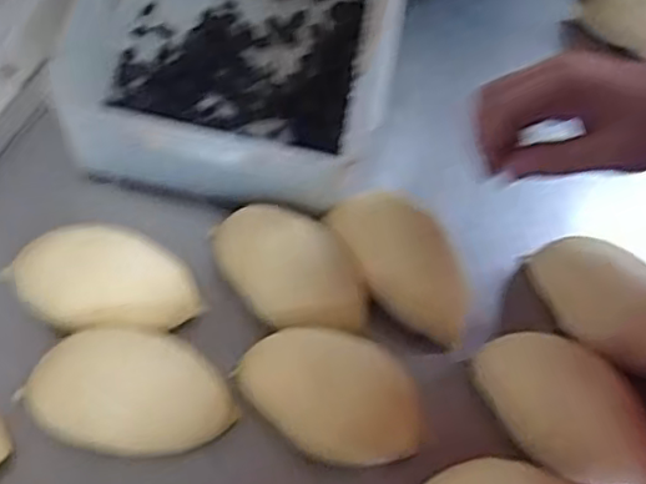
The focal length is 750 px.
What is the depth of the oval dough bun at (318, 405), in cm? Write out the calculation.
Edge pixels: (242, 395), (419, 395)
Real size ≈ 11.9 cm
Size in pixels = 419 − 242 = 177 px
Distance = focal length × real size / size in pixels = 750 × 11.9 / 177 = 50.4 cm
